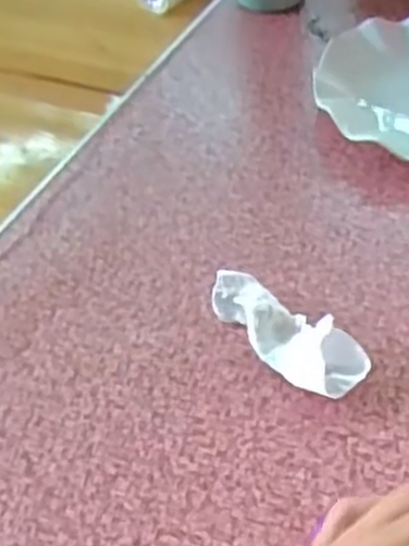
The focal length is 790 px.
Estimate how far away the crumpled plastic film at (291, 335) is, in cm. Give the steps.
Edge pixels: (216, 272), (357, 385)
Physical size ≈ 10.7 cm
Apparent size = √((357 − 216)² + (385 − 272)²) = 181 px
Distance from the camera = focal length × physical size ÷ apparent size = 790 × 10.7 ÷ 181 = 46.7 cm
